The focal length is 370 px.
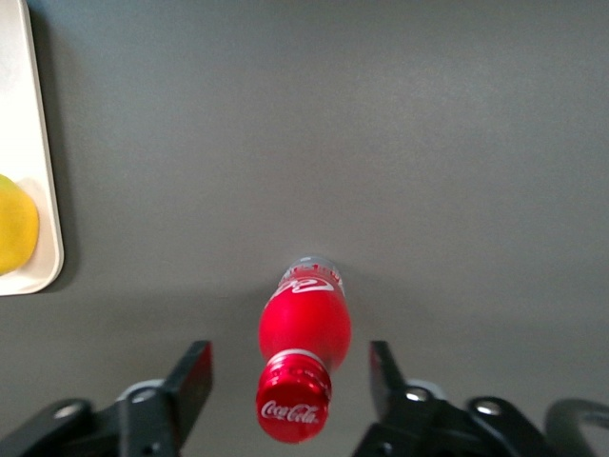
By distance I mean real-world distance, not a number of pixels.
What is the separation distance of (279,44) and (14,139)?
0.767ft

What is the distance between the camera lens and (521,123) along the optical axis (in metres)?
0.290

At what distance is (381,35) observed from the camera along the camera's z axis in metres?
0.290

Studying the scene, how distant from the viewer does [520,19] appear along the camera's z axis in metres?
0.285

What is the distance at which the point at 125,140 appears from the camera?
30.3 cm

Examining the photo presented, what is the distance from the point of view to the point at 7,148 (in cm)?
30.3

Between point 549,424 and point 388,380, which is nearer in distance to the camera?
point 388,380

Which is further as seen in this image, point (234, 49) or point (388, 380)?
point (234, 49)

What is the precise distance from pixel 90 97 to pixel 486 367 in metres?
0.400

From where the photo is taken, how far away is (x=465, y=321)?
30.3 cm

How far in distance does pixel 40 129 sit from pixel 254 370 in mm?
268

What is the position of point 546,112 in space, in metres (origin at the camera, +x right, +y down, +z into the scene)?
(0.189, -0.093, 0.289)

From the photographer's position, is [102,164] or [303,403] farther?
[102,164]

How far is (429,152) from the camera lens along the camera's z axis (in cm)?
29.5

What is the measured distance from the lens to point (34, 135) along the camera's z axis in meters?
0.302

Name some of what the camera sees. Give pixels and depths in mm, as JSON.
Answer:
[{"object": "tray", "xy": [36, 181], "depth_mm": 304}, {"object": "coke bottle", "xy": [302, 357], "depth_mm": 135}]

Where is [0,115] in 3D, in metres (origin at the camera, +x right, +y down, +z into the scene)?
(-0.256, -0.094, 0.302)

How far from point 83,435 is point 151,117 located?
0.262 m
